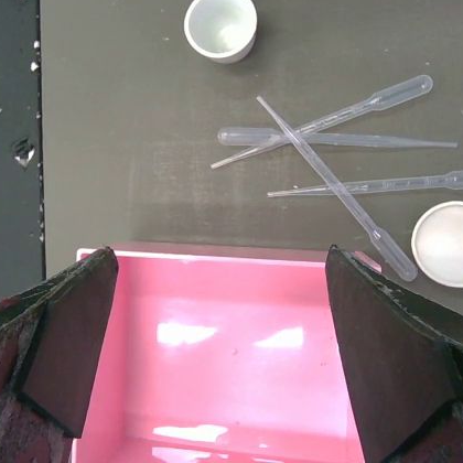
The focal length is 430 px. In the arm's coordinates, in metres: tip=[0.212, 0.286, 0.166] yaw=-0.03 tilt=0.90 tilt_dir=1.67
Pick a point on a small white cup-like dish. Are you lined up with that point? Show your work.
Small white cup-like dish: pixel (221, 17)
Going straight down, the gripper lands at: (256, 235)
Error right in the image ≈ -0.023 m
Error up in the image ≈ 0.145 m
Image right, in the arm's axes = (cos(yaw), sin(yaw)) = (cos(-0.03), sin(-0.03)) = (1.000, -0.030)
Image up, in the arm's axes = (-sin(yaw), cos(yaw)) = (0.030, 1.000)
Move = error right × image right + error up × image up = -0.023 × (1.000, -0.030) + 0.145 × (0.030, 1.000) = (-0.019, 0.146) m
New position = tip + move = (0.212, 0.286) + (-0.019, 0.146) = (0.193, 0.432) m
Distance to move = √((-0.019)² + 0.146²) = 0.147 m
Lined up (within 0.02 m)? 0.147 ≥ 0.02, so no
